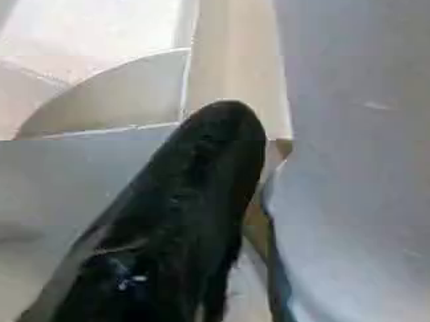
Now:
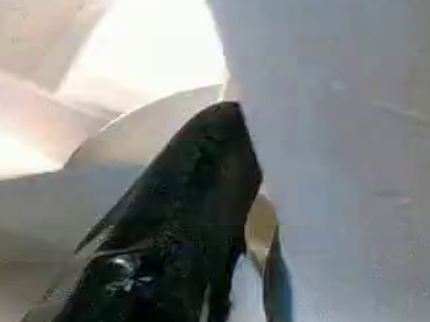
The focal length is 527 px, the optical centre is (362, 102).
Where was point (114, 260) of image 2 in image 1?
on the gripper
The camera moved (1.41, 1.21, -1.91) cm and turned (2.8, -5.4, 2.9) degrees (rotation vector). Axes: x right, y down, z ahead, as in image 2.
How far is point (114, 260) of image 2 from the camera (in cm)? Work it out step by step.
In image 1: it moves with the camera, so can't triangulate
Depth ≈ 6.7 cm
